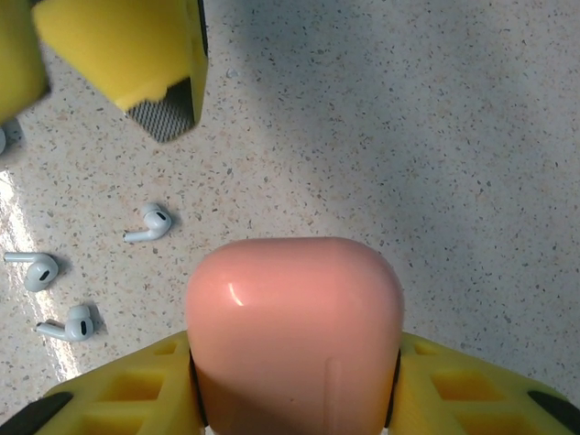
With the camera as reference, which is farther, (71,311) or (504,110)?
(504,110)

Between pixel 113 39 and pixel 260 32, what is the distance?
18.7cm

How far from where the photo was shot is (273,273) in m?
0.06

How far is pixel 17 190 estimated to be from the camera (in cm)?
23.1

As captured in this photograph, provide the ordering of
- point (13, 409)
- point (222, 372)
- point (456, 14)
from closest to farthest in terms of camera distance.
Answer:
point (222, 372), point (13, 409), point (456, 14)

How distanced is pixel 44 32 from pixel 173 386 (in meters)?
0.10

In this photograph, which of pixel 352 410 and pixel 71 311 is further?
pixel 71 311

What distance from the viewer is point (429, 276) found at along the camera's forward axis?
0.27 meters

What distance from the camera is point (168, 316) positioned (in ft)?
0.78

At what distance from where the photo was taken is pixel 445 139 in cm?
28.7

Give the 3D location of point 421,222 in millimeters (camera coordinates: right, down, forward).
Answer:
(102, 4, 275)

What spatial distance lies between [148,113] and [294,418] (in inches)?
3.81

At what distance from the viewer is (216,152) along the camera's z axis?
25.5cm

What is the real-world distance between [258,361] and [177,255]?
0.19m

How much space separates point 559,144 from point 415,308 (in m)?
0.19

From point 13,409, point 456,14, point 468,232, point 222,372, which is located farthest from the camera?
point 456,14

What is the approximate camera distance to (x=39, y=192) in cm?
23.3

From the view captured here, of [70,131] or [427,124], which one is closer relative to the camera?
[70,131]

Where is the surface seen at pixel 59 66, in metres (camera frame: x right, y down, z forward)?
(-0.158, -0.103, 0.244)

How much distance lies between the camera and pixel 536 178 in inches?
11.70

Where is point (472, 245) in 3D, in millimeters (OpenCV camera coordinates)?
(144, 22, 281)

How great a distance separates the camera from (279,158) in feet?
0.86

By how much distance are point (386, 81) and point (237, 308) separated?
0.27 meters
